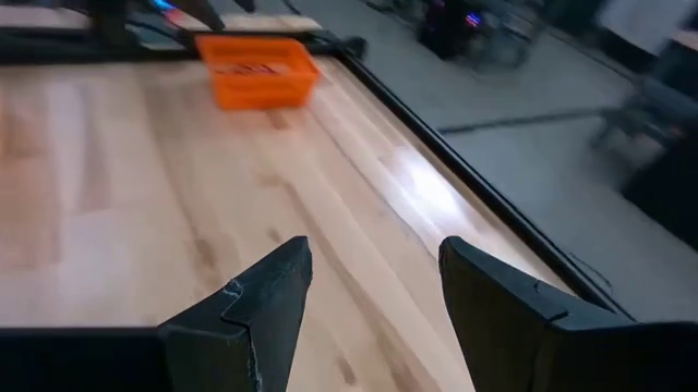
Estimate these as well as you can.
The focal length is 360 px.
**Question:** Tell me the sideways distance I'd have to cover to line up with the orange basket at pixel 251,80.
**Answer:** 5.3 inches to the left

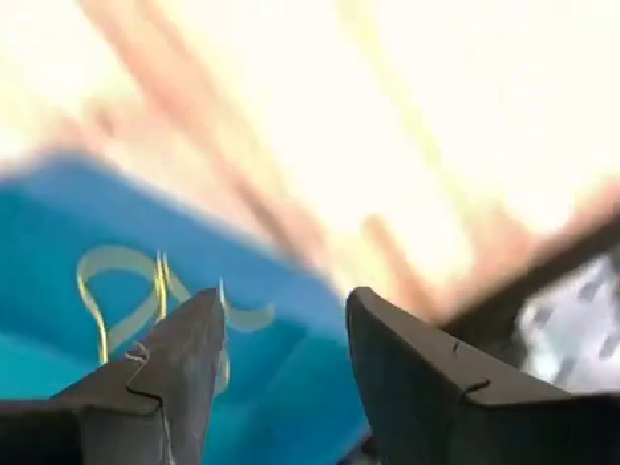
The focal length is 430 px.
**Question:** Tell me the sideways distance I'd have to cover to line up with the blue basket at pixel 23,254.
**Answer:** 4.7 inches to the left

